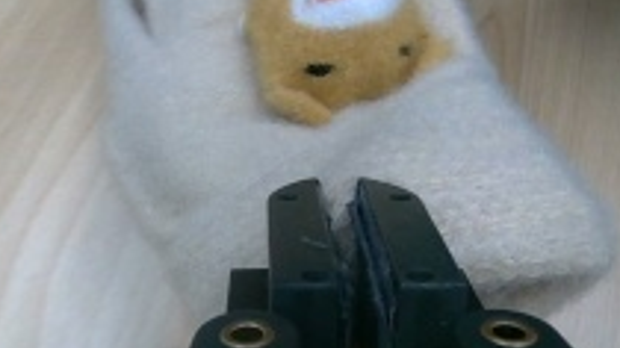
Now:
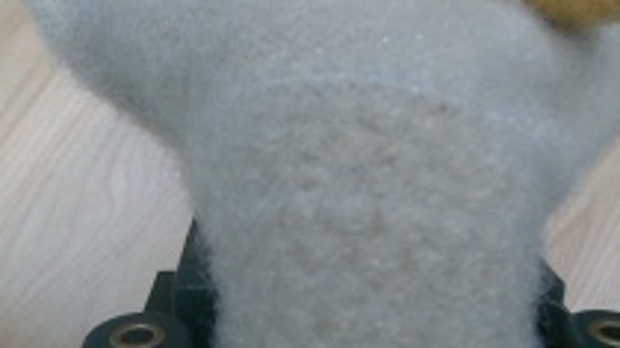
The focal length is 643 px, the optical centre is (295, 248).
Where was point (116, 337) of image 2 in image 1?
on the gripper
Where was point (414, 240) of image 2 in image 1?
moved
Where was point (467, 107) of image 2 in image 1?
moved
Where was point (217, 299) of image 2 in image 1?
on the gripper
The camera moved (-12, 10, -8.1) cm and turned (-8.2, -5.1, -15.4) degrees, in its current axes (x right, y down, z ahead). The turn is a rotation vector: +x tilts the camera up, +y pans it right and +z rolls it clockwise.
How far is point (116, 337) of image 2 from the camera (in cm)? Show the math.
Same point in image 1: it moves with the camera, so can't triangulate
Depth ≈ 7.7 cm
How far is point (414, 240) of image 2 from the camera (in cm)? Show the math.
Same point in image 1: it moved, so can't triangulate
Depth ≈ 7.3 cm
